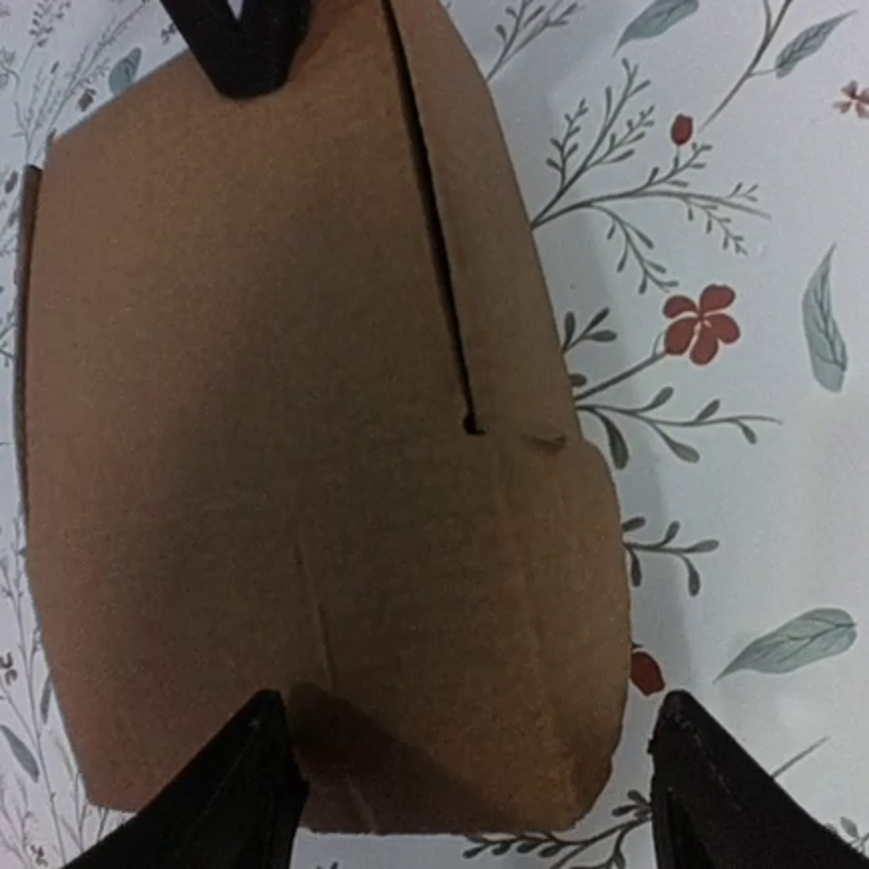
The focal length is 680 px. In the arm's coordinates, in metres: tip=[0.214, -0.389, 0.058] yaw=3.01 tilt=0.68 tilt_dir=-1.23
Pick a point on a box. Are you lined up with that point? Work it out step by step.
Box: pixel (319, 485)
Spot straight below the gripper: (473, 731)
Error right in the image ≈ -0.022 m
Error up in the image ≈ 0.037 m
Image right, in the arm's axes = (cos(yaw), sin(yaw)) = (cos(3.01), sin(3.01)) = (-0.991, 0.131)
Image up, in the arm's axes = (-sin(yaw), cos(yaw)) = (-0.131, -0.991)
Move = error right · image right + error up · image up = -0.022 · (-0.991, 0.131) + 0.037 · (-0.131, -0.991) = (0.017, -0.040) m
New position = tip + move = (0.214, -0.389) + (0.017, -0.040) = (0.231, -0.429) m
Length of the move = √(0.017² + (-0.040)²) = 0.043 m
Lined up (within 0.02 m)? 0.043 ≥ 0.02, so no
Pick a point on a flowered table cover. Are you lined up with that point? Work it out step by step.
Flowered table cover: pixel (810, 140)
Spot straight below the gripper: (473, 731)
Error right in the image ≈ 0.064 m
Error up in the image ≈ 0.115 m
Image right, in the arm's axes = (cos(yaw), sin(yaw)) = (cos(3.01), sin(3.01)) = (-0.991, 0.131)
Image up, in the arm's axes = (-sin(yaw), cos(yaw)) = (-0.131, -0.991)
Move = error right · image right + error up · image up = 0.064 · (-0.991, 0.131) + 0.115 · (-0.131, -0.991) = (-0.078, -0.106) m
New position = tip + move = (0.214, -0.389) + (-0.078, -0.106) = (0.136, -0.495) m
Length of the move = √((-0.078)² + (-0.106)²) = 0.132 m
Lined up (within 0.02 m)? 0.132 ≥ 0.02, so no
